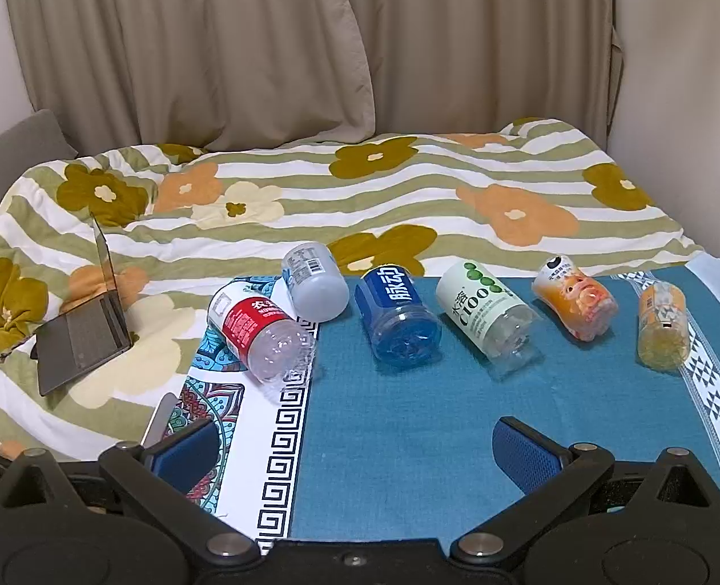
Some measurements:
[request] is point (165, 347) further away than 170 centimetres from cam
True or false?
[reply] false
[request] is point (609, 138) further away than 270 centimetres from cam
True or false?
[reply] false
[request] is point (613, 289) further away than 90 centimetres from cam
True or false?
[reply] false
